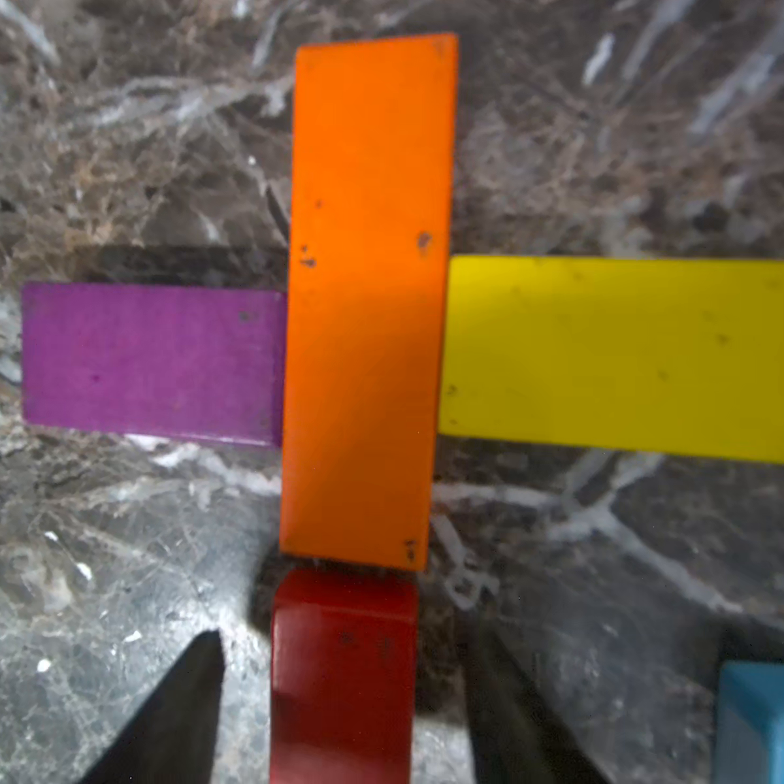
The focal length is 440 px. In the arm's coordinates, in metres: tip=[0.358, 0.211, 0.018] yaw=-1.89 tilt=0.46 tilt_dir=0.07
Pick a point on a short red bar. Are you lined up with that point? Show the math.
Short red bar: at (343, 678)
Where the gripper would land: (339, 653)
Gap right in the image ≈ 0.002 m
Gap up in the image ≈ 0.000 m
Image right, in the arm's axes = (cos(yaw), sin(yaw)) = (cos(-1.89), sin(-1.89)) = (-0.314, -0.949)
Image up, in the arm's axes = (-sin(yaw), cos(yaw)) = (0.949, -0.314)
Move = gap right × image right + gap up × image up = 0.002 × (-0.314, -0.949) + 0.000 × (0.949, -0.314) = (-0.001, -0.002) m
Target = tip + move = (0.358, 0.211) + (-0.001, -0.002) = (0.357, 0.209) m
Distance to move = √((-0.001)² + (-0.002)²) = 0.002 m
Lined up (within 0.02 m)? 0.002 < 0.02, so yes
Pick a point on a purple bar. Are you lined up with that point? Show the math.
Purple bar: at (151, 362)
Where the gripper would land: (339, 653)
Gap right in the image ≈ -0.037 m
Gap up in the image ≈ 0.058 m
Image right, in the arm's axes = (cos(yaw), sin(yaw)) = (cos(-1.89), sin(-1.89)) = (-0.314, -0.949)
Image up, in the arm's axes = (-sin(yaw), cos(yaw)) = (0.949, -0.314)
Move = gap right × image right + gap up × image up = -0.037 × (-0.314, -0.949) + 0.058 × (0.949, -0.314) = (0.067, 0.017) m
Target = tip + move = (0.358, 0.211) + (0.067, 0.017) = (0.425, 0.228) m
Distance to move = √(0.067² + 0.017²) = 0.069 m
Lined up (within 0.02 m)? 0.069 ≥ 0.02, so no
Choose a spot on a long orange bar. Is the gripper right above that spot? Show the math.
Long orange bar: at (363, 298)
Where the gripper would land: (339, 653)
Gap right in the image ≈ 0.006 m
Gap up in the image ≈ 0.068 m
Image right, in the arm's axes = (cos(yaw), sin(yaw)) = (cos(-1.89), sin(-1.89)) = (-0.314, -0.949)
Image up, in the arm's axes = (-sin(yaw), cos(yaw)) = (0.949, -0.314)
Move = gap right × image right + gap up × image up = 0.006 × (-0.314, -0.949) + 0.068 × (0.949, -0.314) = (0.063, -0.027) m
Target = tip + move = (0.358, 0.211) + (0.063, -0.027) = (0.421, 0.184) m
Distance to move = √(0.063² + (-0.027)²) = 0.069 m
Lined up (within 0.02 m)? 0.069 ≥ 0.02, so no
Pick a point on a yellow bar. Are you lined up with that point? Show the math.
Yellow bar: at (646, 359)
Where the gripper would land: (339, 653)
Gap right in the image ≈ 0.054 m
Gap up in the image ≈ 0.058 m
Image right, in the arm's axes = (cos(yaw), sin(yaw)) = (cos(-1.89), sin(-1.89)) = (-0.314, -0.949)
Image up, in the arm's axes = (-sin(yaw), cos(yaw)) = (0.949, -0.314)
Move = gap right × image right + gap up × image up = 0.054 × (-0.314, -0.949) + 0.058 × (0.949, -0.314) = (0.038, -0.069) m
Target = tip + move = (0.358, 0.211) + (0.038, -0.069) = (0.396, 0.142) m
Distance to move = √(0.038² + (-0.069)²) = 0.079 m
Lined up (within 0.02 m)? 0.079 ≥ 0.02, so no
